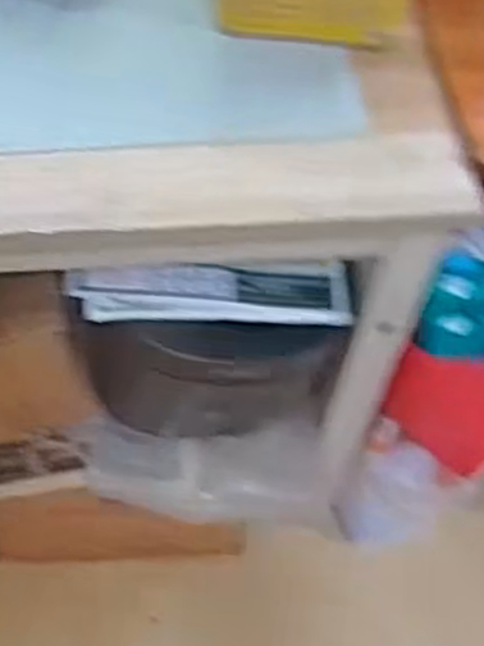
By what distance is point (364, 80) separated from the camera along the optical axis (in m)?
0.90

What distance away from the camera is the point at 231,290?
961 mm

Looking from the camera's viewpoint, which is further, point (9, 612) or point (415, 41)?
point (9, 612)

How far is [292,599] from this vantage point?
4.303 ft

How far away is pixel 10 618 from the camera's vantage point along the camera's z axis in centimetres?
130.5

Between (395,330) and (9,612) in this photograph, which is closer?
(395,330)

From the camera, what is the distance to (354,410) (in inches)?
45.89

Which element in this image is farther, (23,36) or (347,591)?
(347,591)

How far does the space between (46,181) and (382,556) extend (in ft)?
2.48

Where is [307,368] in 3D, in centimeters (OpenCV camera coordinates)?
(7.1, 5.0, 108.6)

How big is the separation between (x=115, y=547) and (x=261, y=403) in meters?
0.36

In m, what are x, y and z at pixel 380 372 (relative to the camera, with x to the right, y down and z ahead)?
(0.150, 0.053, 1.070)

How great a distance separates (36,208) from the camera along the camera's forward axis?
2.602ft

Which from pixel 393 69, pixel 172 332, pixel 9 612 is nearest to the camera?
pixel 393 69

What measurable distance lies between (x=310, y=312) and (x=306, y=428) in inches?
9.91

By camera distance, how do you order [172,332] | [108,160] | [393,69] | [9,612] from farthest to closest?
[9,612] → [172,332] → [393,69] → [108,160]

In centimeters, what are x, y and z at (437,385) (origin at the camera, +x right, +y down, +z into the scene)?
(22.1, 7.0, 113.1)

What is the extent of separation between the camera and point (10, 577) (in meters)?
1.30

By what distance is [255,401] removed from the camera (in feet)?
3.66

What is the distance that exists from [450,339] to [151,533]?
539 millimetres

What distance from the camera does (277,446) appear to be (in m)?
1.18

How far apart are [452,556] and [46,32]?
851 mm

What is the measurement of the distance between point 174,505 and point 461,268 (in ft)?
1.34
